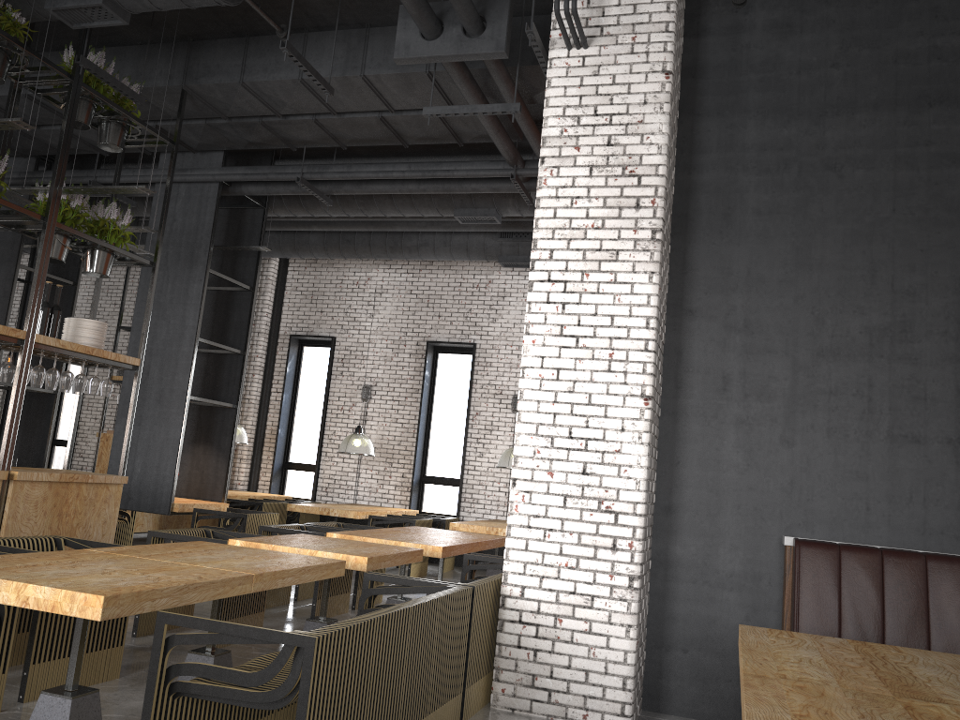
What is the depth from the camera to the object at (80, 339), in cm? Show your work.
Edges: (61, 337), (105, 340)
Real size across the view: about 36.8 cm
Apparent size = sqrt((105 - 61)^2 + (340 - 337)^2) = 44 px
Focal length: about 830 px
Depth = focal length * real size / apparent size = 830 * 36.8 / 44 = 694.2 cm
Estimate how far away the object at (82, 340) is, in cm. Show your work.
Edges: (60, 338), (104, 342)
Real size across the view: about 36.5 cm
Apparent size = sqrt((104 - 60)^2 + (342 - 338)^2) = 44 px
Depth = focal length * real size / apparent size = 830 * 36.5 / 44 = 688.5 cm
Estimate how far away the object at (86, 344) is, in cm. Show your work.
Edges: (62, 339), (103, 346)
Real size across the view: about 34.6 cm
Apparent size = sqrt((103 - 62)^2 + (346 - 339)^2) = 42 px
Depth = focal length * real size / apparent size = 830 * 34.6 / 42 = 683.8 cm
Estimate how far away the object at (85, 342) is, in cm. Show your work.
Edges: (61, 338), (104, 343)
Real size across the view: about 36.3 cm
Apparent size = sqrt((104 - 61)^2 + (343 - 338)^2) = 43 px
Depth = focal length * real size / apparent size = 830 * 36.3 / 43 = 700.7 cm
